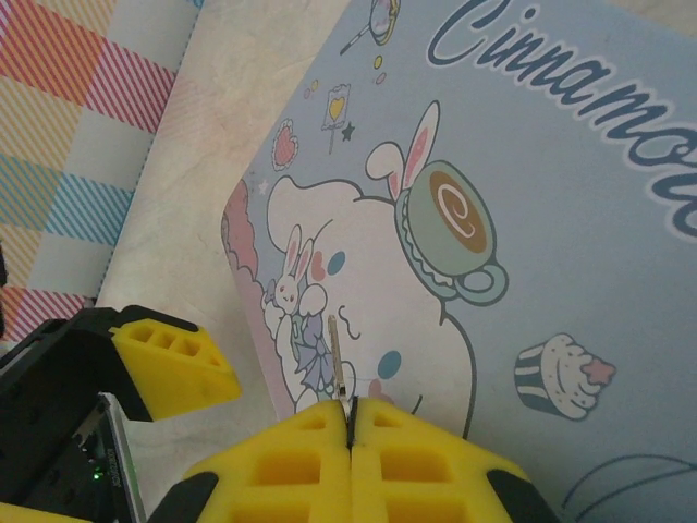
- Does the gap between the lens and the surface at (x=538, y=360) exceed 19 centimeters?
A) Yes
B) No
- B
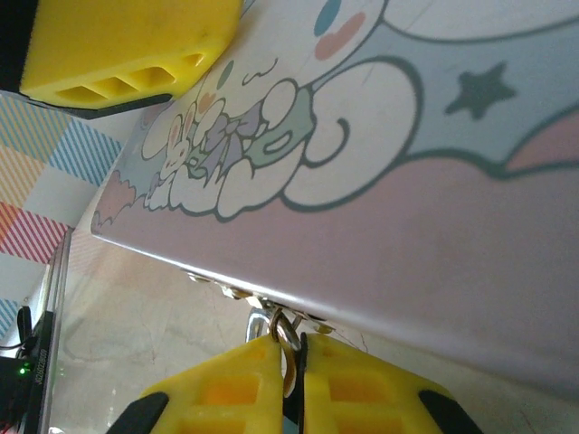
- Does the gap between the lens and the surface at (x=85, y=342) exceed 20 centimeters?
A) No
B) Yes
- B
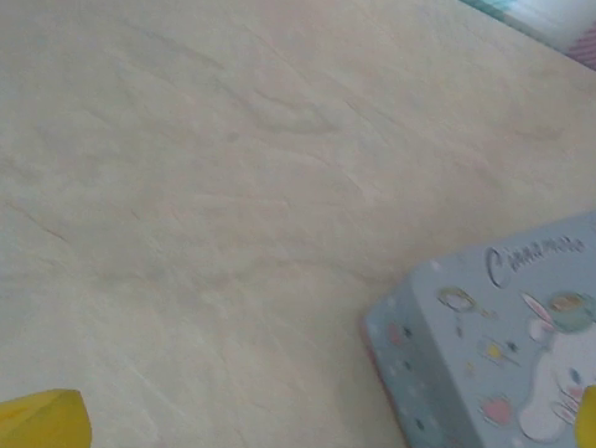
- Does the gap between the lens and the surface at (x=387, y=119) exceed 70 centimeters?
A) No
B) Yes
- A
